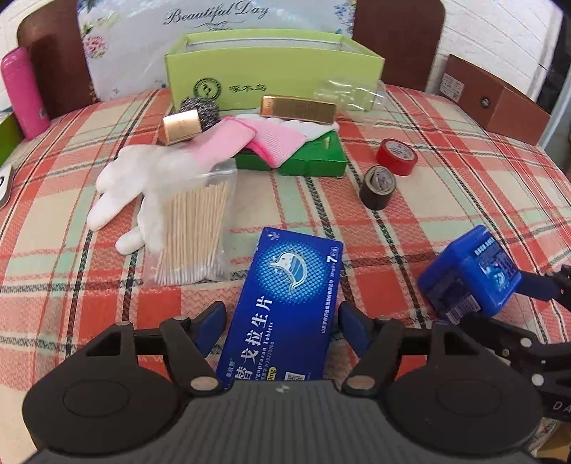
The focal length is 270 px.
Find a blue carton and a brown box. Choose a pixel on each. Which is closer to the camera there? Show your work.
Blue carton: pixel (280, 329), depth ≈ 13.6 cm
Brown box: pixel (486, 104), depth ≈ 35.8 cm
Comparison: 13.6 < 35.8
Closer to the camera: blue carton
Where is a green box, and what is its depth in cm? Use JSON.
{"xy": [238, 66], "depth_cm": 26.4}
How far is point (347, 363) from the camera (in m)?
0.146
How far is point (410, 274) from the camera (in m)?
0.189
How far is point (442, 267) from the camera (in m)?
0.153
